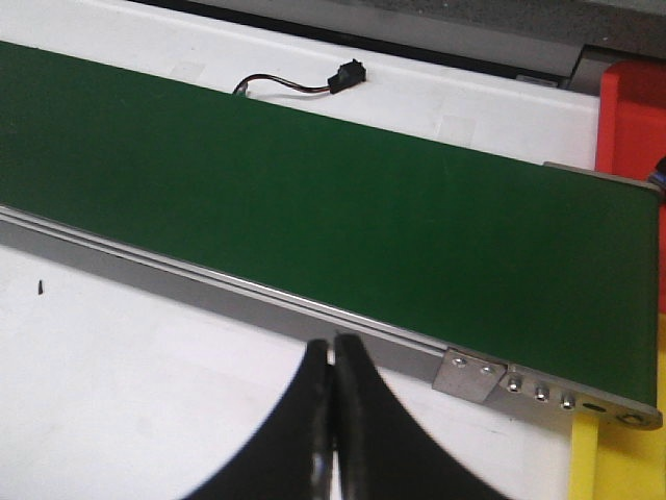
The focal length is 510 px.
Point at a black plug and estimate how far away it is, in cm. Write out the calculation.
Position in the image: (350, 75)
Edges: (328, 84), (364, 67)
Size in the image = √((364 − 328)² + (84 − 67)²) = 40 px
True size ≈ 4.0 cm
Depth = focal length × true size ÷ size in the image = 510 × 4.0 ÷ 40 = 51.0 cm
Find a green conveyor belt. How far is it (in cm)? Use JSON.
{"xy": [521, 263], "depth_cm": 31.7}
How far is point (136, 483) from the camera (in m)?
0.317
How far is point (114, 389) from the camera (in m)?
0.350
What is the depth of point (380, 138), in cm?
37.5
